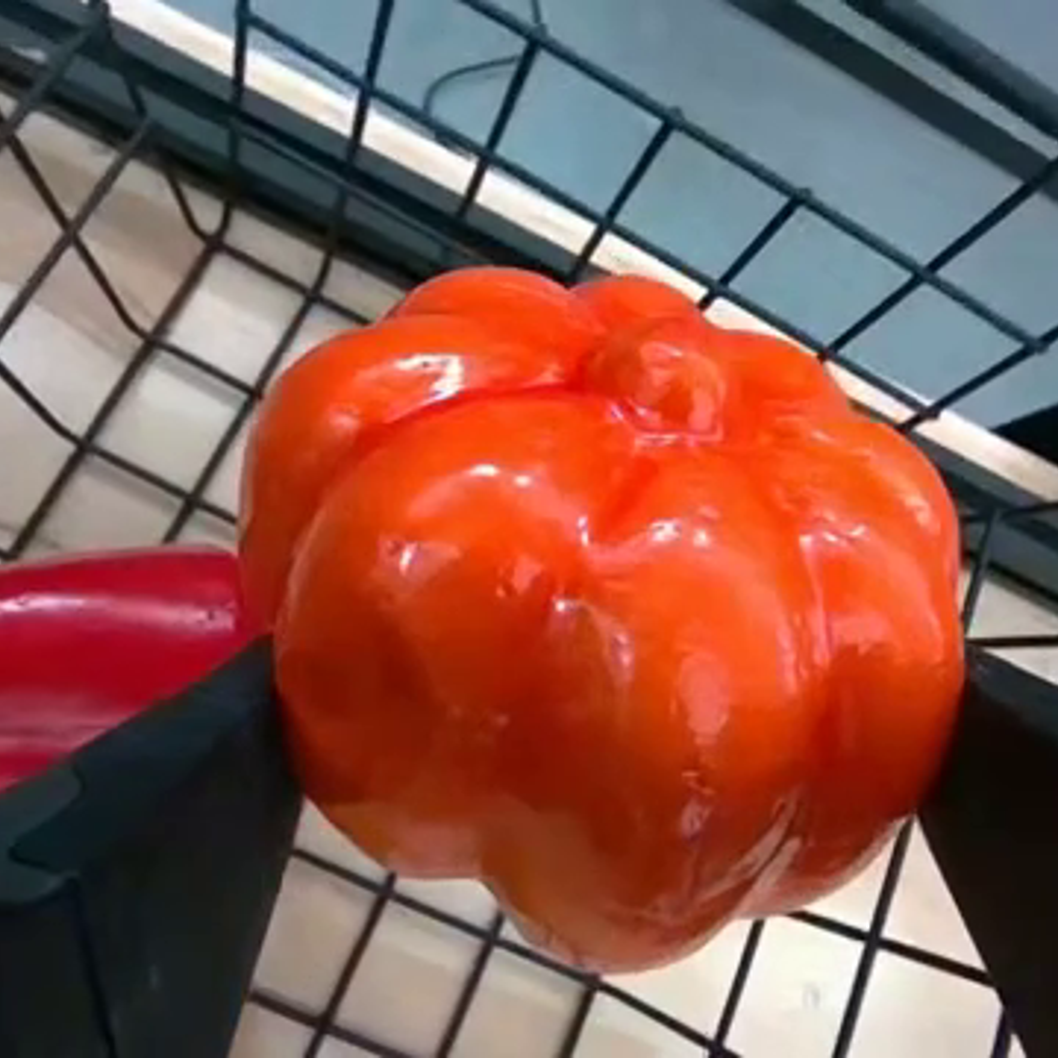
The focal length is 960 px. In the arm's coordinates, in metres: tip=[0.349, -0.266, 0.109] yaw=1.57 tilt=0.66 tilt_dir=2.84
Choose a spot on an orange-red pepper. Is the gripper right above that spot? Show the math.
Orange-red pepper: at (603, 548)
Spot straight below the gripper: (630, 685)
Gap right in the image ≈ -0.011 m
Gap up in the image ≈ 0.008 m
Image right, in the arm's axes = (cos(yaw), sin(yaw)) = (cos(1.57), sin(1.57)) = (0.001, 1.000)
Image up, in the arm's axes = (-sin(yaw), cos(yaw)) = (-1.000, 0.001)
Move = gap right × image right + gap up × image up = -0.011 × (0.001, 1.000) + 0.008 × (-1.000, 0.001) = (-0.008, -0.011) m
New position = tip + move = (0.349, -0.266) + (-0.008, -0.011) = (0.341, -0.277) m
Distance to move = √((-0.008)² + (-0.011)²) = 0.014 m
Lined up (within 0.02 m)? 0.014 < 0.02, so yes
